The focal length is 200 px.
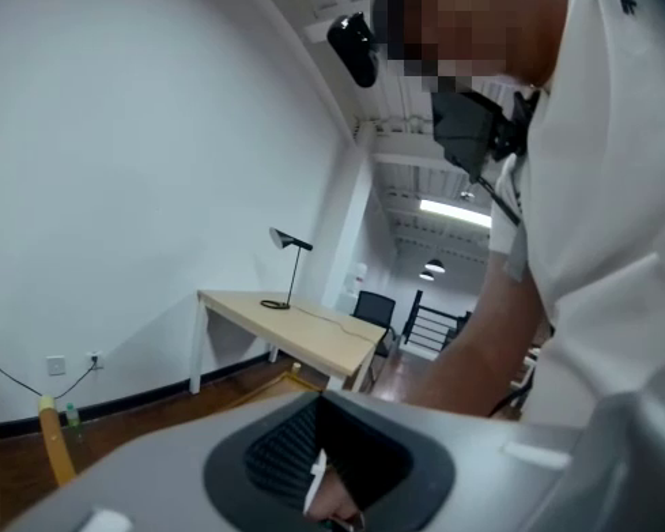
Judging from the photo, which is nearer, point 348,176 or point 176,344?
point 176,344

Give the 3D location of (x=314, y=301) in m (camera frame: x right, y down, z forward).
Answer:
(-0.178, 0.363, 2.075)

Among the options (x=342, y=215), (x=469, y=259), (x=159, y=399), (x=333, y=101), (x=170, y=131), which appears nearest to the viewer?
(x=170, y=131)

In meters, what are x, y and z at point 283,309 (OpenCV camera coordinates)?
(-0.293, 0.261, 1.187)

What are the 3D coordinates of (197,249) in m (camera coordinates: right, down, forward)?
(-0.722, -0.104, 0.968)

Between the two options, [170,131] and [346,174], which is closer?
[170,131]

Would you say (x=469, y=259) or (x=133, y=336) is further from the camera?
(x=469, y=259)

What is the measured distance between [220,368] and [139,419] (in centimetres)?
67.4

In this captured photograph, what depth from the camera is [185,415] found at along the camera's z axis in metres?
0.800

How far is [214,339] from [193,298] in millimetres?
348

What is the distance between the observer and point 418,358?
3.492 meters

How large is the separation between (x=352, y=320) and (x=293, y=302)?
17.98 inches

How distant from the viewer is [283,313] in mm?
1094

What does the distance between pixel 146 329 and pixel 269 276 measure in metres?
0.973

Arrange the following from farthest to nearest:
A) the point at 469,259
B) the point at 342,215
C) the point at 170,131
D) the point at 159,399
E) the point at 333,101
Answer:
the point at 469,259 > the point at 342,215 > the point at 333,101 > the point at 159,399 > the point at 170,131

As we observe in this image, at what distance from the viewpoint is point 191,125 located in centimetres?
75.7

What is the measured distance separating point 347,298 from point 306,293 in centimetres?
82.0

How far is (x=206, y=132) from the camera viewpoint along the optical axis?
83.9 centimetres

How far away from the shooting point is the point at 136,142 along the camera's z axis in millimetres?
560

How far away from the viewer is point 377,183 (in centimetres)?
351.2

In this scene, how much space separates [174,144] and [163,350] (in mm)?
1074

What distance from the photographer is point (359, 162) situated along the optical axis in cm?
214.9

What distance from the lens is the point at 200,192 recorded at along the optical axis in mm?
909
